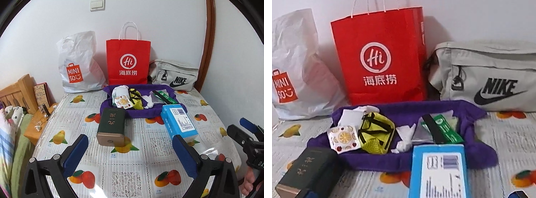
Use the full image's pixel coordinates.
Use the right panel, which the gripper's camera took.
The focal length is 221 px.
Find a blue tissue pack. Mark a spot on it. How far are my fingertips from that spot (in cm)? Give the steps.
Where the fingertips would meet: pixel (414, 188), depth ≈ 12.9 cm
Blue tissue pack: pixel (440, 188), depth ≈ 30.6 cm
Ahead = object depth − fingertip depth = 30.6 − 12.9 = 17.7 cm
Right of the fingertips ≈ 3.8 cm
Down from the fingertips ≈ 5.0 cm
Distance = √(ahead² + right² + down²) = √(17.7² + 3.8² + 5.0²) = 18.8 cm
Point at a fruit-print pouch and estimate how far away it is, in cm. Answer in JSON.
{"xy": [344, 137], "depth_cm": 45.0}
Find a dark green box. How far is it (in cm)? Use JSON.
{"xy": [309, 172], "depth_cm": 35.1}
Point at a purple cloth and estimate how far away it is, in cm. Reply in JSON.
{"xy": [476, 151], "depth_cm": 39.8}
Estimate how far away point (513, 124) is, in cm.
51.8
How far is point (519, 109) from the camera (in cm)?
54.7
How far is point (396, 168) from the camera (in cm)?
41.4
